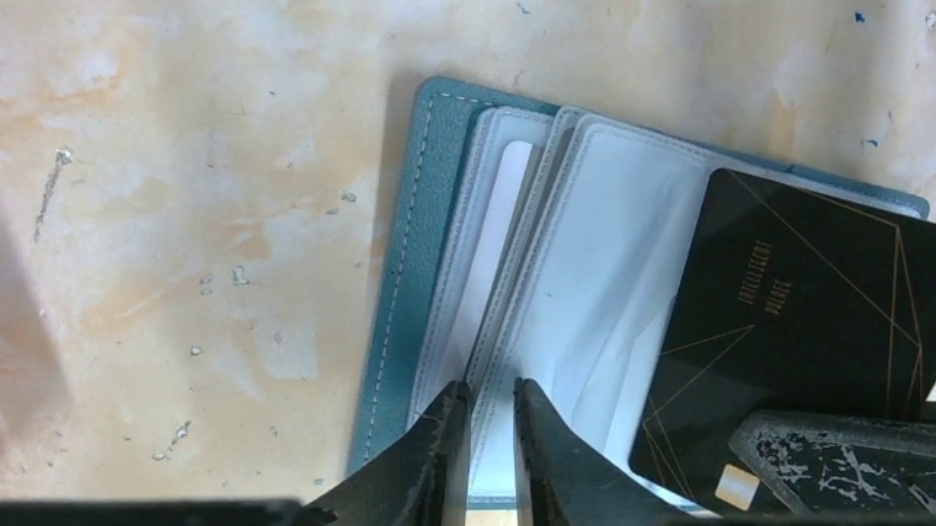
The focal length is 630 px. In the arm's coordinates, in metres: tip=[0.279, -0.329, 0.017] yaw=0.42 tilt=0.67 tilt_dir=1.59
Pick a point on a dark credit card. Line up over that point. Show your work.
Dark credit card: at (830, 288)
Going straight down, the gripper lands at: (482, 387)
Error right in the image ≈ 0.066 m
Error up in the image ≈ 0.028 m
Image right, in the arm's axes = (cos(yaw), sin(yaw)) = (cos(0.42), sin(0.42)) = (0.913, 0.408)
Image up, in the arm's axes = (-sin(yaw), cos(yaw)) = (-0.408, 0.913)
Move = error right · image right + error up · image up = 0.066 · (0.913, 0.408) + 0.028 · (-0.408, 0.913) = (0.049, 0.052) m
Goal = tip + move = (0.279, -0.329) + (0.049, 0.052) = (0.328, -0.277) m
Length of the move = √(0.049² + 0.052²) = 0.071 m
Lined up before moving (within 0.02 m)? 0.071 ≥ 0.02, so no
